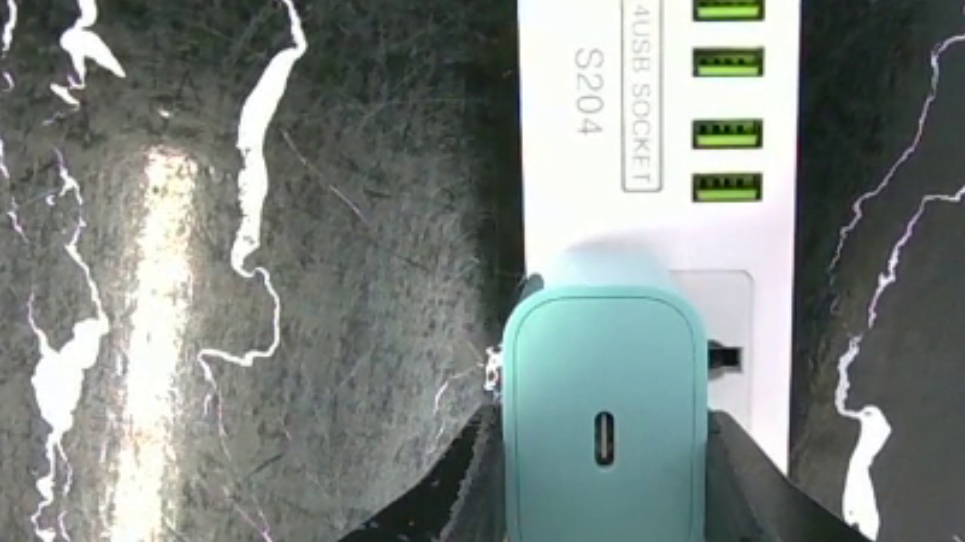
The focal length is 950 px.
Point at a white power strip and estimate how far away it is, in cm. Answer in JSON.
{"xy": [660, 22], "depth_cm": 16.0}
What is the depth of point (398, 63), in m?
0.191
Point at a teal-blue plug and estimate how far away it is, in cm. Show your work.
Position in the image: (605, 381)
Edges: (504, 416), (706, 416)
Apparent span = 706 - 504 = 202 px
Actual span ~ 2.7 cm
Distance from the camera = focal length * actual span / apparent span = 950 * 2.7 / 202 = 12.7 cm
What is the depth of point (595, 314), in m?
0.125
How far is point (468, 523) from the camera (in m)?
0.097
